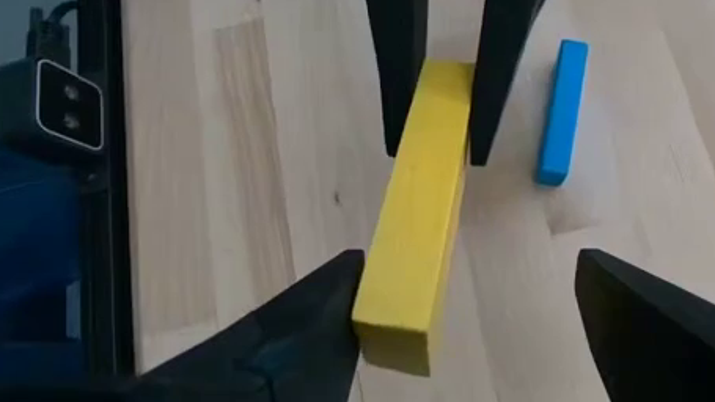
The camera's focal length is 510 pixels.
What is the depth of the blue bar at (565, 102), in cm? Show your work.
Real span ≈ 7.9 cm
Edge pixels: (549, 186), (577, 41)
Span in the image = sqrt((577 - 549)^2 + (186 - 41)^2) = 148 px
Distance = focal length * real span / span in the image = 510 * 7.9 / 148 = 27.2 cm
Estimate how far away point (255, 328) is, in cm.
6.9
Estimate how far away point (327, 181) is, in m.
0.291
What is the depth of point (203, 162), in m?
0.302
